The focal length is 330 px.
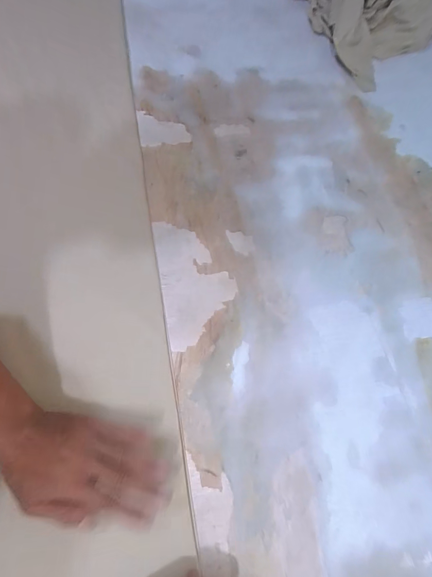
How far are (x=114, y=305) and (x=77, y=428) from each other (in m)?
0.167

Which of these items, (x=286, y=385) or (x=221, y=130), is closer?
(x=286, y=385)

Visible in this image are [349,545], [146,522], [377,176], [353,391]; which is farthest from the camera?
[377,176]

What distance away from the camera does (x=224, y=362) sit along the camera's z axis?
0.454 metres

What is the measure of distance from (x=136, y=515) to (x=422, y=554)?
33.5 centimetres

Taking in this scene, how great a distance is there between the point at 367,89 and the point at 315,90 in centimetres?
11.7

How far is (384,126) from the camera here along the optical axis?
69.8cm

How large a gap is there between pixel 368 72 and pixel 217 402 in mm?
772

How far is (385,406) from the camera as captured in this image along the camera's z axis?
455 millimetres

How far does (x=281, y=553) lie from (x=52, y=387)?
0.341 meters

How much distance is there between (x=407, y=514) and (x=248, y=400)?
0.226 m

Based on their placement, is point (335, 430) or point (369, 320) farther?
point (369, 320)

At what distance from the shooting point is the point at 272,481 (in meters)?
0.403

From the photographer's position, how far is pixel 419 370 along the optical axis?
48.1 cm

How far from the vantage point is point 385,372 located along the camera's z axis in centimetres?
47.7

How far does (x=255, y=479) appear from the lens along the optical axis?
40.2cm

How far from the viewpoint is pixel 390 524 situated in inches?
15.48

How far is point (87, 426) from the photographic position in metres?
0.367

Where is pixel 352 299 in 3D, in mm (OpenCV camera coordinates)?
(211, 18, 516)

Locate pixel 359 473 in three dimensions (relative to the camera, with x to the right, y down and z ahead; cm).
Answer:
(17.9, 23.3, 41.3)

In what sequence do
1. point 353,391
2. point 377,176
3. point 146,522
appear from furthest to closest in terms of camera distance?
1. point 377,176
2. point 353,391
3. point 146,522

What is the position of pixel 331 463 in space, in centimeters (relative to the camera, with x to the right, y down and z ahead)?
(14.5, 22.3, 41.6)
